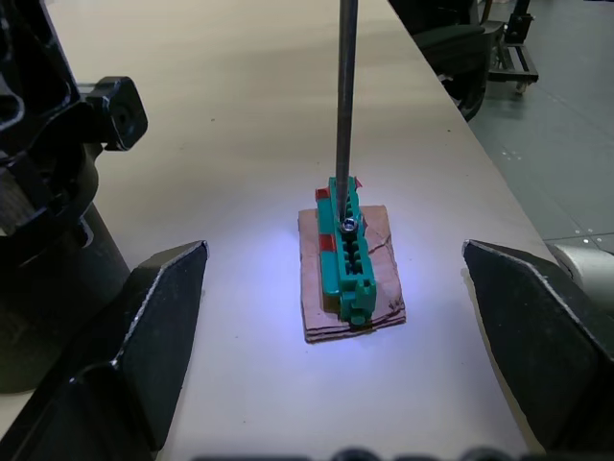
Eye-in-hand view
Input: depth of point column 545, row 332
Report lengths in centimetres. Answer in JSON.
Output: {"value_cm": 6.6}
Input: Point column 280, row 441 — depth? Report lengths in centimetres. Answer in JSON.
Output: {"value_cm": 7.9}
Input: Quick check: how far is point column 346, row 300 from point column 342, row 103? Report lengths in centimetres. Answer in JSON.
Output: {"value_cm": 4.6}
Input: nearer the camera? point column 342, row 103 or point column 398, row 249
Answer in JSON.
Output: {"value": "point column 342, row 103"}
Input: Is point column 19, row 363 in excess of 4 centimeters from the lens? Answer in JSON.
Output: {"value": true}
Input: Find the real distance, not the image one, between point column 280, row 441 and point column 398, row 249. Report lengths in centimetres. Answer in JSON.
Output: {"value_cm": 6.3}
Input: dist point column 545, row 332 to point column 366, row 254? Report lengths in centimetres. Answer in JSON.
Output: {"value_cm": 4.1}
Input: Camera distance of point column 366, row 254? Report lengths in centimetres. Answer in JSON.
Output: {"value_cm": 9.4}
